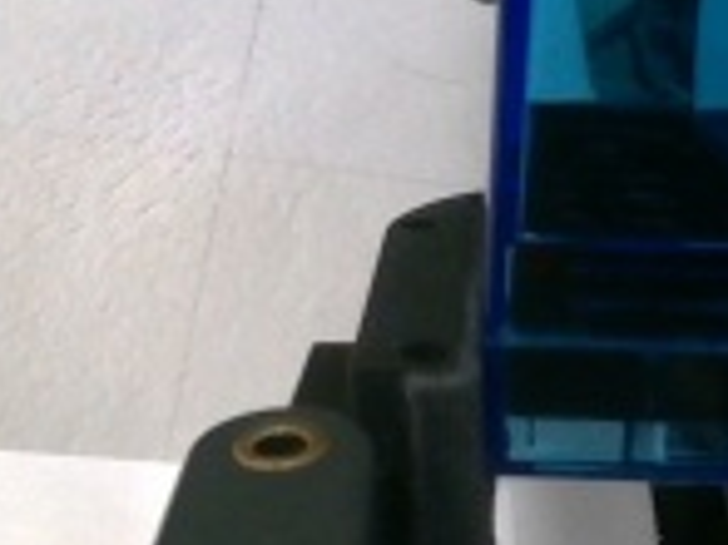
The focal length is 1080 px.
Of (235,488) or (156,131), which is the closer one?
(235,488)

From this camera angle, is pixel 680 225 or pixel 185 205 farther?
pixel 185 205

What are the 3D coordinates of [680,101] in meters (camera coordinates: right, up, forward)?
(0.025, 0.013, 0.084)

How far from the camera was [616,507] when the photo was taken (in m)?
0.235

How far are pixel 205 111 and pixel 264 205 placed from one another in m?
0.039

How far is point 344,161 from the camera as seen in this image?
0.304 metres

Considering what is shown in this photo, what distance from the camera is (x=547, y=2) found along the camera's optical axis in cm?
8.4

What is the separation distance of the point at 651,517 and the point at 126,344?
0.413ft

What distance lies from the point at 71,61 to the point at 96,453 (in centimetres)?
13.2

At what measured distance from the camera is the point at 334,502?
2.83 inches

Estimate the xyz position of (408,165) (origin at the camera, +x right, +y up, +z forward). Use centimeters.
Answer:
(1.3, 2.9, 30.5)

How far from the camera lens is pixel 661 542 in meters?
0.242

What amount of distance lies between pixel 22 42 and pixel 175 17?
0.144 ft

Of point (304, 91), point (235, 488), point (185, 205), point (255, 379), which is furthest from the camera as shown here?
point (304, 91)

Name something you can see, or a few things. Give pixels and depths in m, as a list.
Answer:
- blue stamp [666,116]: 0.084 m

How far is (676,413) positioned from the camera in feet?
0.283

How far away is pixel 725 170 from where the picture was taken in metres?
0.084

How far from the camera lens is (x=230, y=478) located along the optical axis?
76 mm
